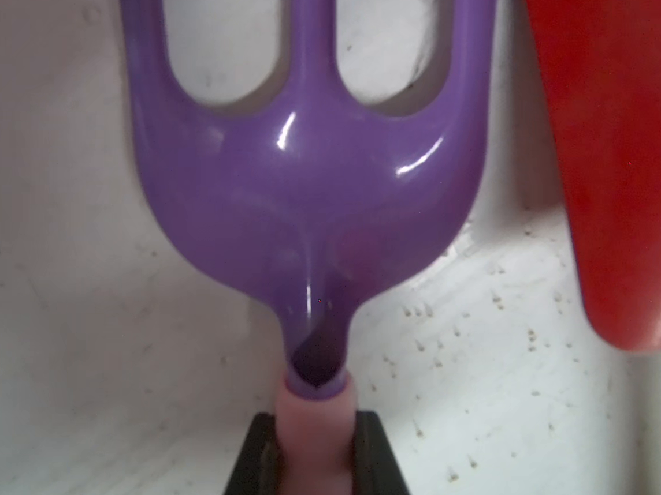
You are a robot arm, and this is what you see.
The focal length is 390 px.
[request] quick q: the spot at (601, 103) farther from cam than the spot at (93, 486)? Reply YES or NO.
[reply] NO
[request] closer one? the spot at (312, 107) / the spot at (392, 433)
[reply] The spot at (312, 107)
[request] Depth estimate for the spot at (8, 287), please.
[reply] 87 mm
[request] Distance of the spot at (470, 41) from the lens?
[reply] 74 mm
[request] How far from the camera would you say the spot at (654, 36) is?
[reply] 64 mm
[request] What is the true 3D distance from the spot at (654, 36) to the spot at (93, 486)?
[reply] 154 mm
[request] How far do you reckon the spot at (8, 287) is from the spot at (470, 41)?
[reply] 112 mm
